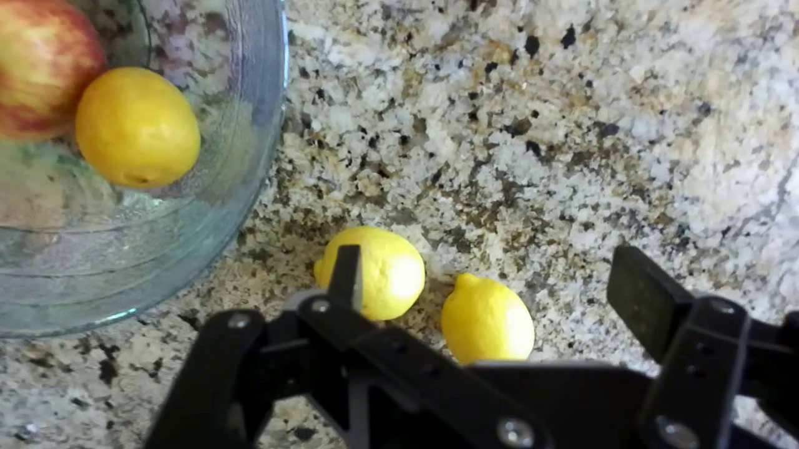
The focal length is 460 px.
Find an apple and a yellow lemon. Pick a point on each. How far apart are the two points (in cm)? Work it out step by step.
Apple: pixel (51, 48), depth ≈ 21.3 cm
Yellow lemon: pixel (137, 130), depth ≈ 21.5 cm
Difference across the image ≈ 5.4 cm
Depth difference = 21.5 - 21.3 = 0.2 cm
Total distance = √(difference across the image² + depth difference²) = √(5.4² + 0.2²) = 5.4 cm
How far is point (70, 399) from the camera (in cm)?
36.6
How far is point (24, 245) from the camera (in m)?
0.27
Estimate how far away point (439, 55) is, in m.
0.28
